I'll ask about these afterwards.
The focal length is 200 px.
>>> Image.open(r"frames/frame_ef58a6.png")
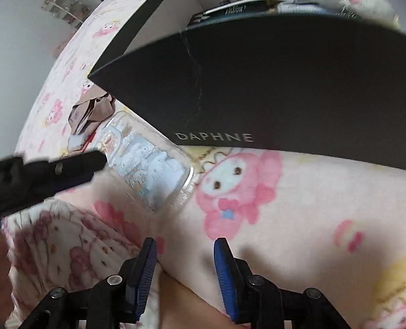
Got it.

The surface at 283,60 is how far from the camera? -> 0.077 m.
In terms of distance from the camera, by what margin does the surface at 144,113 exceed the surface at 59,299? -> 0.104 m.
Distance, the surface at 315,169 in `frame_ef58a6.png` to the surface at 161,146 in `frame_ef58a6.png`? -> 0.147 m.
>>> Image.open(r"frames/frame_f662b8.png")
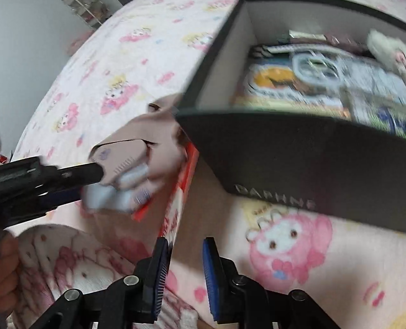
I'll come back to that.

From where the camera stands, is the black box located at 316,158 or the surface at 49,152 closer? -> The black box located at 316,158.
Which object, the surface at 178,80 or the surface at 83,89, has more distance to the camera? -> The surface at 83,89.
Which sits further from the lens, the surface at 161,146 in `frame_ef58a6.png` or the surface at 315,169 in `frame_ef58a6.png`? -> The surface at 161,146 in `frame_ef58a6.png`.
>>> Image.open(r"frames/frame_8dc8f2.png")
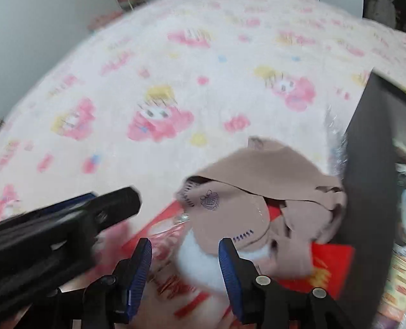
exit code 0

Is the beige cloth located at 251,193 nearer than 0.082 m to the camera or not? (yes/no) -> No.
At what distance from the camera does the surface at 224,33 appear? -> 0.369 m.
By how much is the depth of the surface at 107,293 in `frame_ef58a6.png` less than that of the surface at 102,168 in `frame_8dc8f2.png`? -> 0.162 m.
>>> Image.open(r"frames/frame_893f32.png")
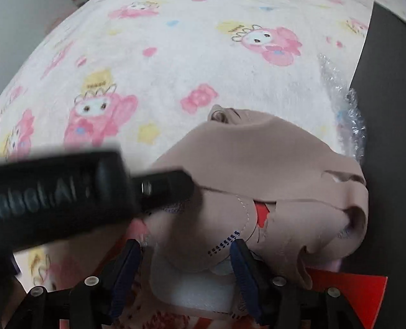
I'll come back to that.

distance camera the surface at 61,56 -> 0.235 m.
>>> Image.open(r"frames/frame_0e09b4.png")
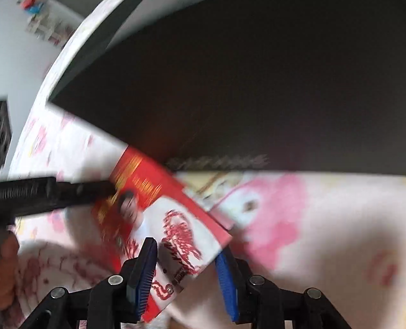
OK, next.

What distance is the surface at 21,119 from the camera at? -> 1.308 m.
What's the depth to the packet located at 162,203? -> 0.140 m.
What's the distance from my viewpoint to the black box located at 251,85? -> 0.067 m.
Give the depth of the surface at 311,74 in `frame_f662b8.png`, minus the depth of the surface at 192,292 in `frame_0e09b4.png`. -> 0.024 m.
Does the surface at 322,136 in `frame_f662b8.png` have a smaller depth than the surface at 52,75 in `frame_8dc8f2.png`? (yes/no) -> Yes.
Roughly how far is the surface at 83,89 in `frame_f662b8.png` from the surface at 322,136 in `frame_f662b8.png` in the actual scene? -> 0.490 m.
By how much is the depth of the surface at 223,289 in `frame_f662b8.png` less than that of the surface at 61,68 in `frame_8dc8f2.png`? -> 0.407 m.
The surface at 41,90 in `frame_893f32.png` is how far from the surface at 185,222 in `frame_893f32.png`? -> 0.300 m.
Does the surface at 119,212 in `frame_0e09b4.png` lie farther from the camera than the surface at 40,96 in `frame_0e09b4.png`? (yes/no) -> No.
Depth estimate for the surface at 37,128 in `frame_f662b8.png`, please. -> 0.440 m.
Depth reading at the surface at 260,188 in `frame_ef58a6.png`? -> 0.148 m.
